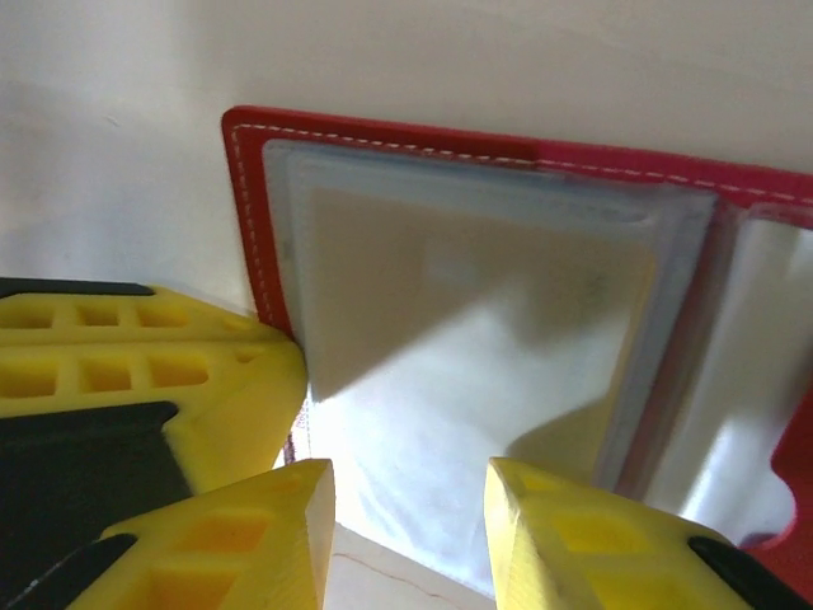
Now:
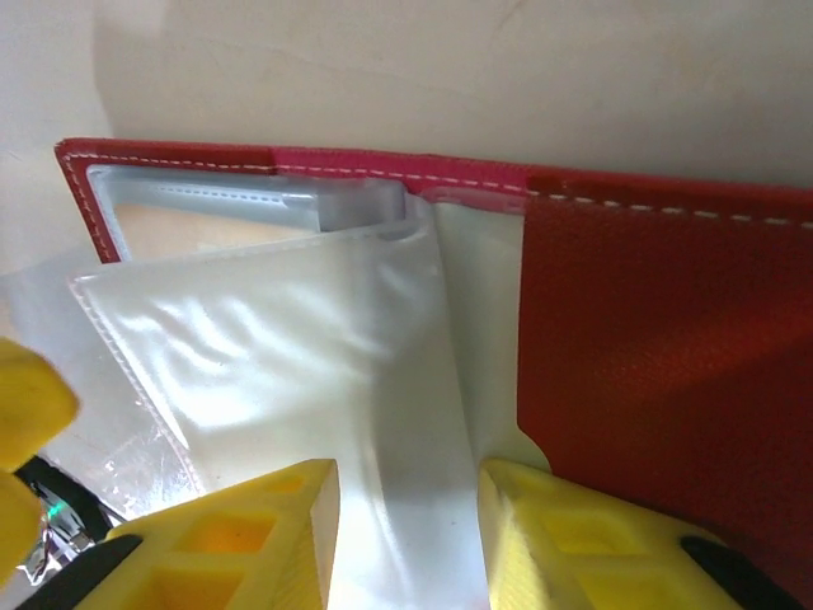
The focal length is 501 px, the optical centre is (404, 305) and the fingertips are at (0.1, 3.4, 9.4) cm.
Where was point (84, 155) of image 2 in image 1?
[260, 126]
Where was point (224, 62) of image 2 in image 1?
[494, 38]
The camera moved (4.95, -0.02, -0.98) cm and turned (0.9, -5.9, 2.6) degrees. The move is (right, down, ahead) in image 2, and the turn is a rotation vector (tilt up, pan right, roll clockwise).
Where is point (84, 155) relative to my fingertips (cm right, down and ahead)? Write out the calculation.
Match in image 1: (260, 126)
Lens distortion: small
Corrected for the turn = (260, 126) rotated by (-0.9, 5.9, -2.6) degrees = (308, 144)
Disparity in x = 308 - 84 = 224 px
Pixels from centre = 308 - 404 = -96 px
Depth = (focal length * move right - pixels from centre * move ahead) / disparity = (501 * 4.95 - (-96) * (-0.98)) / 224 = (2479.95 - 94.08) / 224 = 2385.87 / 224 = 10.7 cm
Right of the camera = (x - centre x) * depth / focal length = (84 - 404) * 10.7 / 501 = -6.8 cm
Down from the camera = (y - centre y) * depth / focal length = (155 - 305) * 10.7 / 501 = -3.2 cm
Offset = (right, down, depth) - fingertips = (-6.8, -3.2, 10.7) - (0.1, 3.4, 9.4) = (-6.9, -6.6, 1.3) cm
Is that point where the fingertips would close? no
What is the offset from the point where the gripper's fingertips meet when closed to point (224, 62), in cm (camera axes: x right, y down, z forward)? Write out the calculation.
Match in image 1: (494, 38)
Lens distortion: small
Corrected for the turn = (494, 38) rotated by (-0.9, 5.9, -2.6) degrees = (535, 37)
Disparity in x = 535 - 224 = 311 px
Pixels from centre = 535 - 404 = 131 px
Depth = (focal length * move right - pixels from centre * move ahead) / disparity = (501 * 4.95 - 131 * (-0.98)) / 311 = (2479.95 - (-128.38)) / 311 = 2608.33 / 311 = 8.4 cm
Right of the camera = (x - centre x) * depth / focal length = (224 - 404) * 8.4 / 501 = -3.0 cm
Down from the camera = (y - centre y) * depth / focal length = (62 - 305) * 8.4 / 501 = -4.1 cm
Offset = (right, down, depth) - fingertips = (-3.0, -4.1, 8.4) - (0.1, 3.4, 9.4) = (-3.1, -7.5, -1.0) cm
Is that point where the fingertips would close? no
